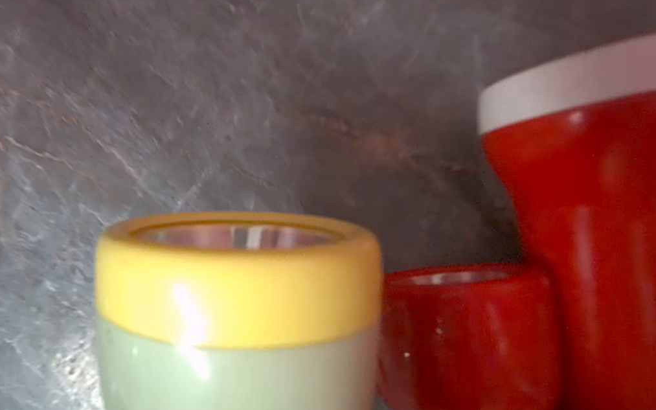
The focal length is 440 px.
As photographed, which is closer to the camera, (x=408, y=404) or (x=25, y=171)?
(x=408, y=404)

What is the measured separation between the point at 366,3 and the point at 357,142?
0.046m

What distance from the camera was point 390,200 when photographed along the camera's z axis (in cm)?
15.6

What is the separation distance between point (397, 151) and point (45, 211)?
131mm

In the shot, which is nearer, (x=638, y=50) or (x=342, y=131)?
(x=638, y=50)

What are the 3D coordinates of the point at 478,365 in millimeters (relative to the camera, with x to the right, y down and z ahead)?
(33, 35, 110)

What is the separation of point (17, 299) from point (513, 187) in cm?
16.9

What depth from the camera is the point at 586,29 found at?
165 millimetres

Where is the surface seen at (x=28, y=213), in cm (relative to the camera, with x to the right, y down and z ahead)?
(-11.5, 0.3, 14.7)

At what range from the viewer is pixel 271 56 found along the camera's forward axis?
0.159 m

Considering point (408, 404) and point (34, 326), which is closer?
point (408, 404)

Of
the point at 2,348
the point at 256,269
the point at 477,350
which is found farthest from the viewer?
the point at 2,348

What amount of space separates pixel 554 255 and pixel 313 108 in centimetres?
8.1

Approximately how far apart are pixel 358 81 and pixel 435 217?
1.98 inches

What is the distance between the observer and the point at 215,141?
0.507 feet

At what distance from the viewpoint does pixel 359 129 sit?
15.8cm

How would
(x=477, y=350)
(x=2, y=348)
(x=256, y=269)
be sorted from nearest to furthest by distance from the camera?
(x=256, y=269) → (x=477, y=350) → (x=2, y=348)

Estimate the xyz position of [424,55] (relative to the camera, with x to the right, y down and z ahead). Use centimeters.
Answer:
(3.0, -4.7, 16.2)

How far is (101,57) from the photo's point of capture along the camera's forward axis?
15.6cm

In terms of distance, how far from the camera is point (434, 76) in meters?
0.161

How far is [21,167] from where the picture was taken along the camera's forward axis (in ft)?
0.488

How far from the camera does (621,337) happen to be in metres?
0.122

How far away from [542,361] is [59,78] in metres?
0.177
